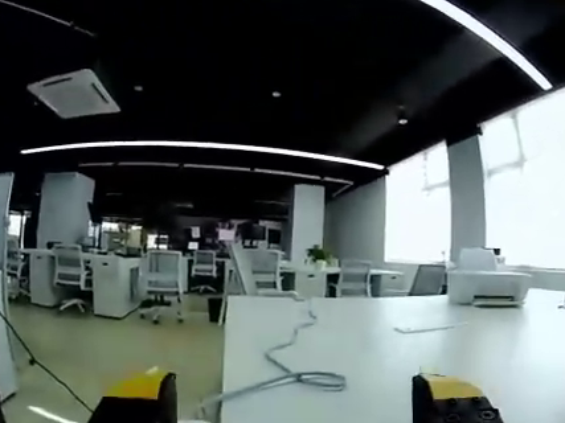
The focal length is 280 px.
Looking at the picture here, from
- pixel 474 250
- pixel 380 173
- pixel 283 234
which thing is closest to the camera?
pixel 474 250

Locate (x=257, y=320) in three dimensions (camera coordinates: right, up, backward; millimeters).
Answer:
(-72, -302, -731)

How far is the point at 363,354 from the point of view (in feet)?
1.559

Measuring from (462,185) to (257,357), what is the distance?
3.597 metres

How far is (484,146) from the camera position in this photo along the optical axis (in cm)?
271.9

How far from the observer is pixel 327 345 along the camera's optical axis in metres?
0.537

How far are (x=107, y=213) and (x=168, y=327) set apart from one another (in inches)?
153.22

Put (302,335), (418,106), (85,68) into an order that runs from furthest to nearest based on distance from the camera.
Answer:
(418,106), (85,68), (302,335)

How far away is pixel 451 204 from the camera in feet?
10.662

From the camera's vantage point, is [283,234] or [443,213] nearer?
[443,213]

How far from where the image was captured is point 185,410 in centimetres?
121.9

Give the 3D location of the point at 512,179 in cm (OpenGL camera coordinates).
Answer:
(252.5, 46.6, -228.6)

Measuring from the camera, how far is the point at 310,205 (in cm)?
630.6

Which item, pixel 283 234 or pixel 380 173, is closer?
pixel 380 173

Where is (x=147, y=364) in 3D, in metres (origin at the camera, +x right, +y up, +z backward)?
(-1.096, -1.173, -1.775)

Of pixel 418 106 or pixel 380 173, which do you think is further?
pixel 380 173

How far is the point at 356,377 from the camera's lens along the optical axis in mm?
367

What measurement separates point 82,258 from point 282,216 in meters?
4.537

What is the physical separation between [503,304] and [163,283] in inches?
133.87

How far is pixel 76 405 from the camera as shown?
36.92 inches

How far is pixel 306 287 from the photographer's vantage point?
10.662ft

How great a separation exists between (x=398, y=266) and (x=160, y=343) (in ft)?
12.326

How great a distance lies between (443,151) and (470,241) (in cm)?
143.7
